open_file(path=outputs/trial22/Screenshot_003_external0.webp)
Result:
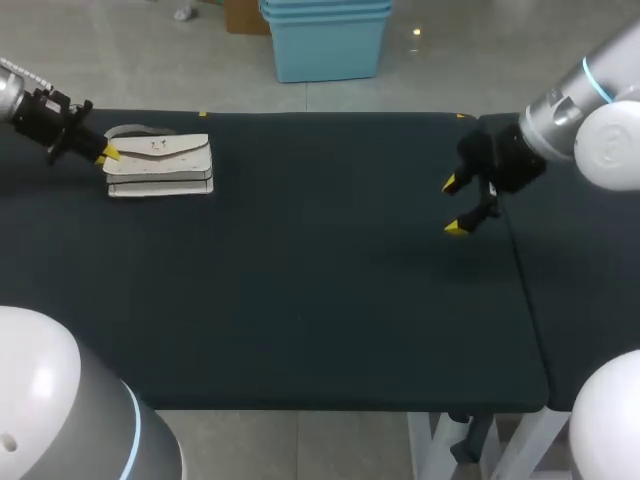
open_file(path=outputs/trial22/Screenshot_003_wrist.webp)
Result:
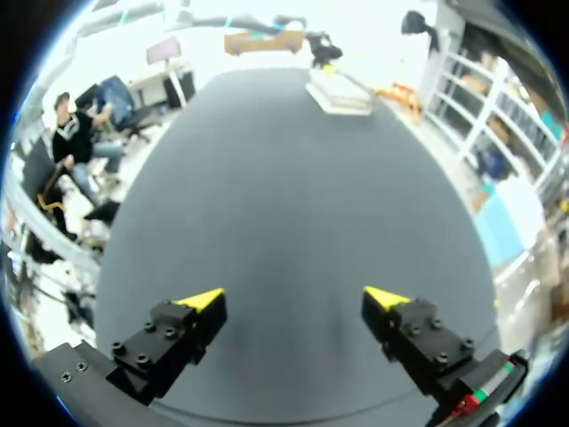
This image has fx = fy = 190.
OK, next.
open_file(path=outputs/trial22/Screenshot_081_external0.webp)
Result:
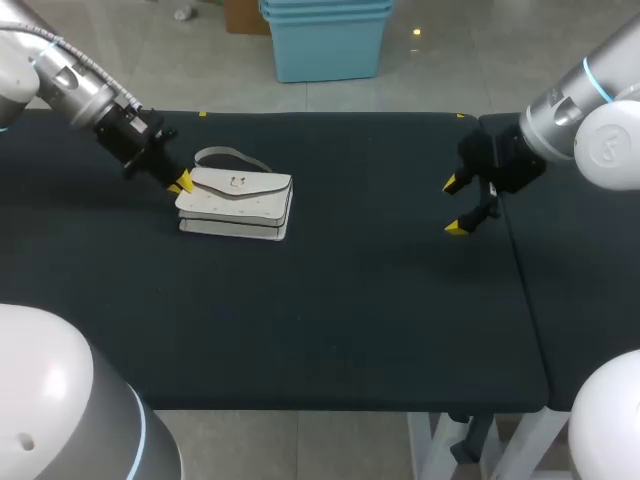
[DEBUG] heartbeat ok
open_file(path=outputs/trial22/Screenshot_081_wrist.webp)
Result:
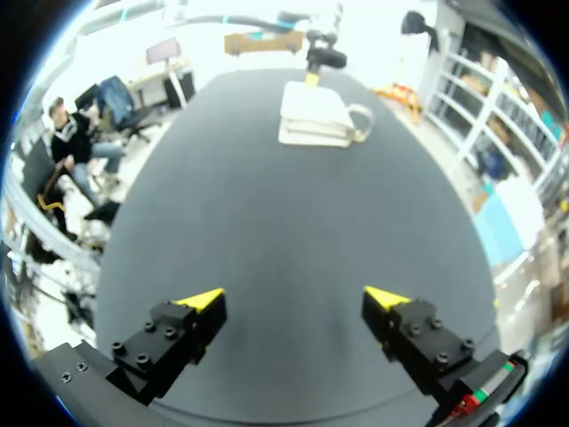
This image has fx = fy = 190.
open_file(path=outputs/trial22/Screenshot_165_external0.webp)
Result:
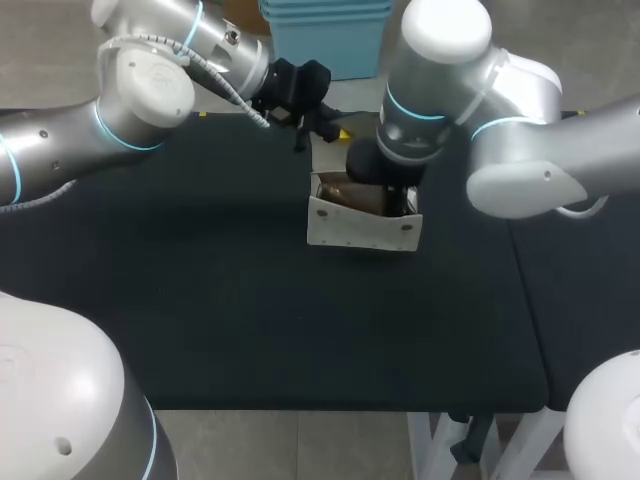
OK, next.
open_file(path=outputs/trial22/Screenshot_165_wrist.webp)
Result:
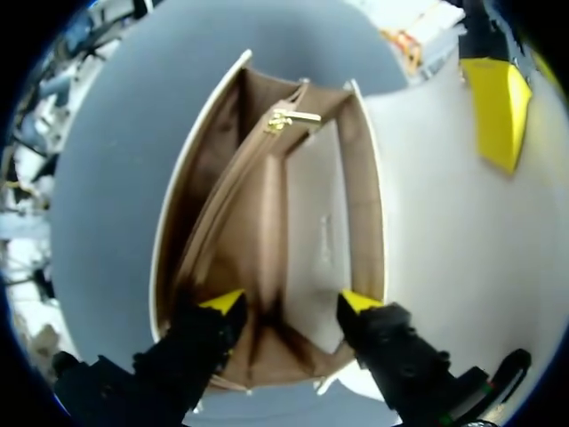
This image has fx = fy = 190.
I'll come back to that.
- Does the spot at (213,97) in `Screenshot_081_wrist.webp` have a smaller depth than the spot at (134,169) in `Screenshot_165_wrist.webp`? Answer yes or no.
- no
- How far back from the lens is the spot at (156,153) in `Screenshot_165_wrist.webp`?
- 6.0 inches
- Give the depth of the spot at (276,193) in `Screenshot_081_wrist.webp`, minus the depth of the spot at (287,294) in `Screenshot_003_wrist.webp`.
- 2.9 inches
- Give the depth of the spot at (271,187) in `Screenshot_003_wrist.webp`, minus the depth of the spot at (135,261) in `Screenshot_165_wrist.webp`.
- 5.2 inches
